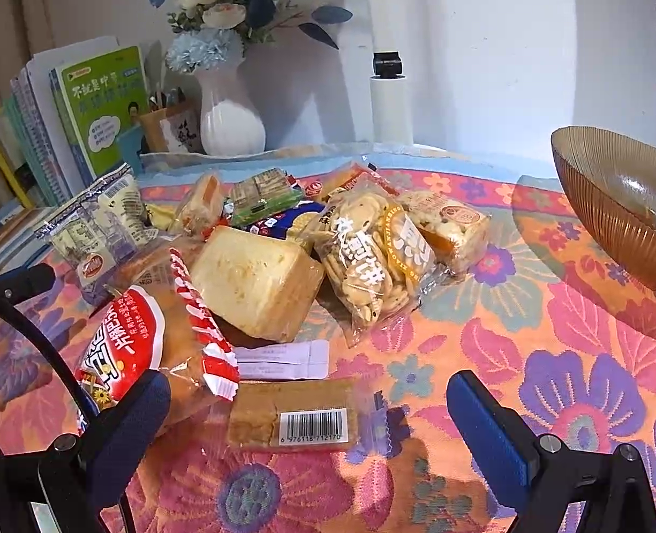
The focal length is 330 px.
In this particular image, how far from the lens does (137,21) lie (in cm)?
39.1

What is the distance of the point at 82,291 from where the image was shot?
224 millimetres

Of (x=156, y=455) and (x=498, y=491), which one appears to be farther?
(x=156, y=455)

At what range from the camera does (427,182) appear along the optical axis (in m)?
0.302

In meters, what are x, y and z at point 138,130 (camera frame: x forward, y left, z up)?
(0.486, 0.335, 0.249)

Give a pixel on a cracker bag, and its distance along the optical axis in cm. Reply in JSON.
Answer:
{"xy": [374, 262], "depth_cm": 18.0}

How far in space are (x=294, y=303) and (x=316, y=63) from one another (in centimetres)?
37.8

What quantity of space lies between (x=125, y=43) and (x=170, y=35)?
119mm

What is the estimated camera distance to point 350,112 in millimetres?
440

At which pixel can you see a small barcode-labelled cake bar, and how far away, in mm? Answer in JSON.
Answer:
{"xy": [303, 420], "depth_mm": 139}

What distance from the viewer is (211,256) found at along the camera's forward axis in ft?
0.641

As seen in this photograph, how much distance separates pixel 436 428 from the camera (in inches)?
5.47

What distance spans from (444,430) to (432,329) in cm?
6.6

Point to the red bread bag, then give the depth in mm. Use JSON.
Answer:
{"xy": [127, 342], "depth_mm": 122}

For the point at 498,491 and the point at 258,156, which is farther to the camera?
the point at 258,156

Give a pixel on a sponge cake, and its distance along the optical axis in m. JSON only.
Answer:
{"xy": [255, 288], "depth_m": 0.175}

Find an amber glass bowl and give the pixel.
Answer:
[640, 218]

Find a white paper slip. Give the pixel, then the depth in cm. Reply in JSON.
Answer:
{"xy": [283, 358], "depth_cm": 17.5}

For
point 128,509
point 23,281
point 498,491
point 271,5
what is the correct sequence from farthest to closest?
point 271,5, point 23,281, point 128,509, point 498,491

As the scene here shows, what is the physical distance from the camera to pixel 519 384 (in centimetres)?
14.6

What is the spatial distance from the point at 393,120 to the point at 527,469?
375 millimetres

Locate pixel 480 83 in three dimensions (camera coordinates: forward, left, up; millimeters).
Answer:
(354, -205, 243)

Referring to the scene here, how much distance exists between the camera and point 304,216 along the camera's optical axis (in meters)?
0.236
